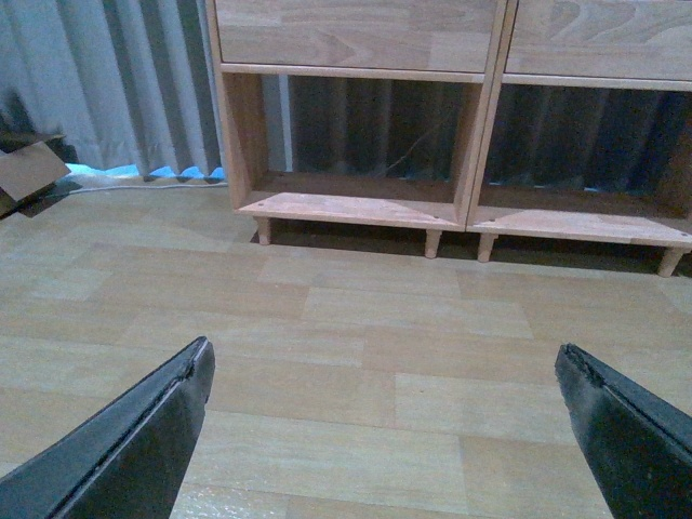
Work out how far the floor at pixel (357, 323) is from the camera's viewpoint. Give it in cm. Number only.
Answer:
92.7
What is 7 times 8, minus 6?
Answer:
50
The spot at (25, 300) or the spot at (270, 376): which one is farther away from the camera?
Answer:
spot at (25, 300)
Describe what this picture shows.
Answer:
A room with a pale wood-look floor, wooden cabinets on short legs in front of curtains, and two dark gripper fingers at the lower corners.
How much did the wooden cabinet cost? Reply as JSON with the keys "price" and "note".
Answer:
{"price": null, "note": "The photo doesn't show what the cabinet cost."}
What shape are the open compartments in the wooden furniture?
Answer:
Roughly rectangular
In this picture, how far from the camera is the spot at (631, 457)? Give it in cm. Number only.
Answer:
7.8
